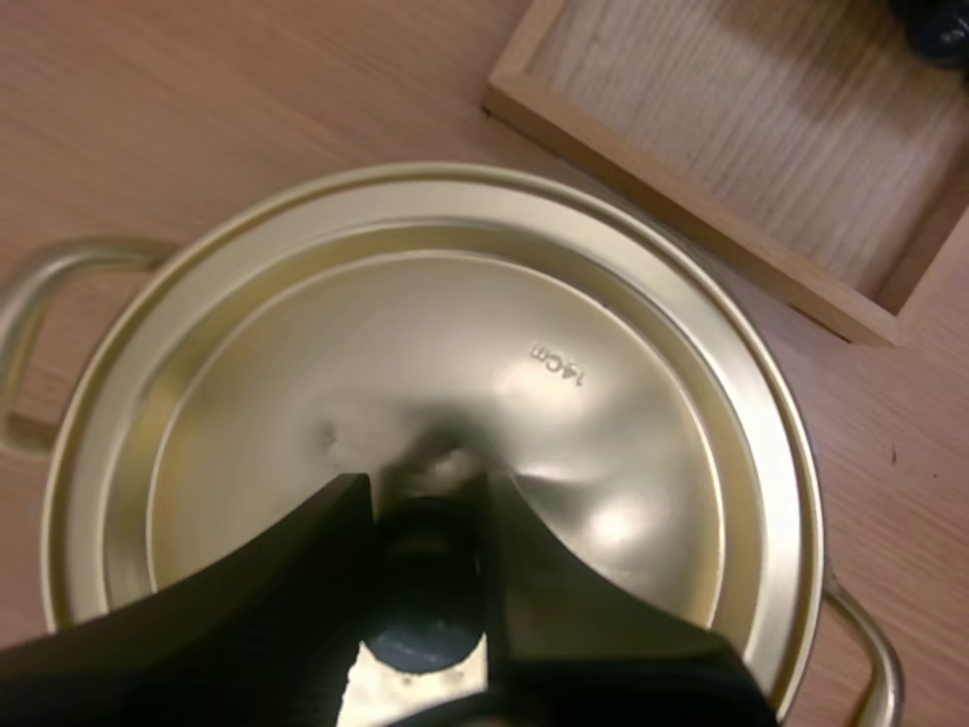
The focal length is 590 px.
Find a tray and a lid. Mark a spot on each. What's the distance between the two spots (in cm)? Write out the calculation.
Tray: pixel (782, 132), depth: about 19.8 cm
Lid: pixel (382, 306), depth: about 14.1 cm
Difference in the image plane: about 14.0 cm
Depth difference = 19.8 - 14.1 = 5.7 cm
Distance = sqrt(difference in the image plane^2 + depth difference^2) = sqrt(14.0^2 + 5.7^2) = 15.1 cm
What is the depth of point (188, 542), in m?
0.144
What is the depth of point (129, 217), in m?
0.202
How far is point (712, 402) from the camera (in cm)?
14.2
